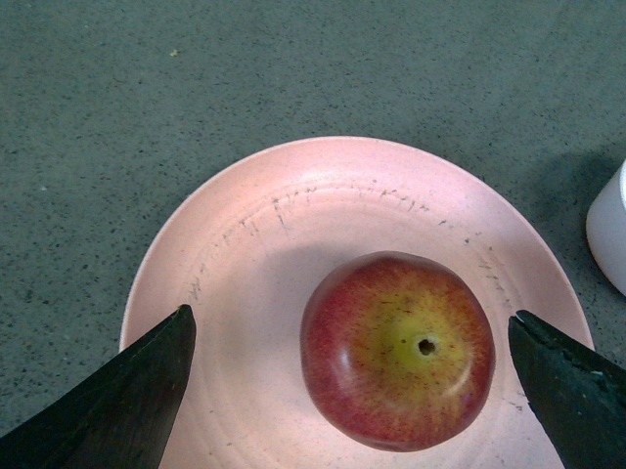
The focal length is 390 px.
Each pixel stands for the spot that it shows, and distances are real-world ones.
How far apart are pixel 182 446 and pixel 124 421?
4.28 inches

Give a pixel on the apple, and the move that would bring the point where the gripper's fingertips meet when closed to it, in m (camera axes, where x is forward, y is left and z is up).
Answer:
(395, 349), offset (0.031, -0.020, -0.016)

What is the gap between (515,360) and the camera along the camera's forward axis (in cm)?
9.8

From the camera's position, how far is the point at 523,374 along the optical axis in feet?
0.310

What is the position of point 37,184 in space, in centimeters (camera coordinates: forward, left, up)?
(23.4, 16.6, 3.4)

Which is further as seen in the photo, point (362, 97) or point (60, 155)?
point (362, 97)

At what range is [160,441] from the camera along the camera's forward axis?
86 millimetres

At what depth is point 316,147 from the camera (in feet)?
0.773

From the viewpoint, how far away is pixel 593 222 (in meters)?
0.239

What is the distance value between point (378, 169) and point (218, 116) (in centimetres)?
11.9

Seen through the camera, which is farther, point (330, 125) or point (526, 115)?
point (526, 115)

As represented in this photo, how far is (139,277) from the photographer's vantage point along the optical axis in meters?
0.184

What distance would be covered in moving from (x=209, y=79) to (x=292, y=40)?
8.4 cm

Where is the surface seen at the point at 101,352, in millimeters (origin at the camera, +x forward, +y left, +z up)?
(192, 104, -56)

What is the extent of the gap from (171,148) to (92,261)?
0.089 meters

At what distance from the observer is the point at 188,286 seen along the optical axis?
0.663 ft

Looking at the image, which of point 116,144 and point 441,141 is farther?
point 441,141

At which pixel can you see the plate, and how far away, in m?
[255, 244], 0.223 m

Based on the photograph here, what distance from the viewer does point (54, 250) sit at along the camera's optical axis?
0.215 meters
